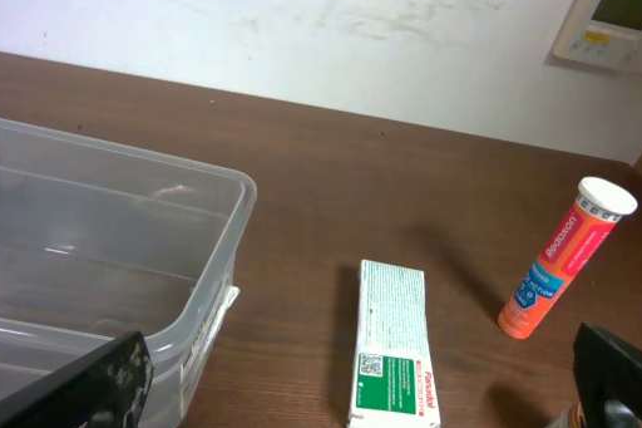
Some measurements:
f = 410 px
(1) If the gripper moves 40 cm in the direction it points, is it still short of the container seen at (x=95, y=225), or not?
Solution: No
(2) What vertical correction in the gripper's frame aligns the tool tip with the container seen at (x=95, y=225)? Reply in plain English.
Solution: In the gripper's own frame, the vertical correction needed to align with the container seen at (x=95, y=225) is 5.5 cm down.
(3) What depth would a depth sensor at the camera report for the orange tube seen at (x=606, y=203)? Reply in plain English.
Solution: The orange tube lies at roughly 24.3 cm from the camera.
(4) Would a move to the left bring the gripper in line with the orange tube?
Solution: No
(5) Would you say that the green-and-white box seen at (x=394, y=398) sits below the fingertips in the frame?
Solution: Yes.
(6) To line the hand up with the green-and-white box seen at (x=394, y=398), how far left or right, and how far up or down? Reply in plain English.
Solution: To face the green-and-white box head-on, the hand should translate 2.7 cm to the right and 12.3 cm down.
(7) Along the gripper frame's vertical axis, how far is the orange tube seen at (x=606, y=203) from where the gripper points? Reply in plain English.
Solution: The up/down move of the end effector in its own frame that lines it up with the orange tube seen at (x=606, y=203) is 2.9 cm down.
